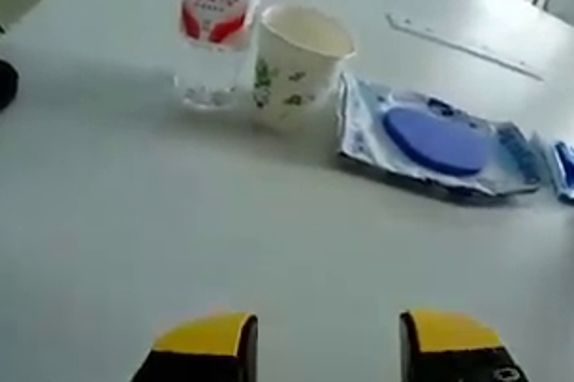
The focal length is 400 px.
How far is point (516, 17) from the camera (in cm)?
88.3
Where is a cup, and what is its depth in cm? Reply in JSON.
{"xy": [303, 51], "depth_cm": 25.3}
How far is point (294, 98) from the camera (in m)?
0.28
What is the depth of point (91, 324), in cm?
15.8
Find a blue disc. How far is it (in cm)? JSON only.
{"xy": [441, 143], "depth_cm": 34.2}
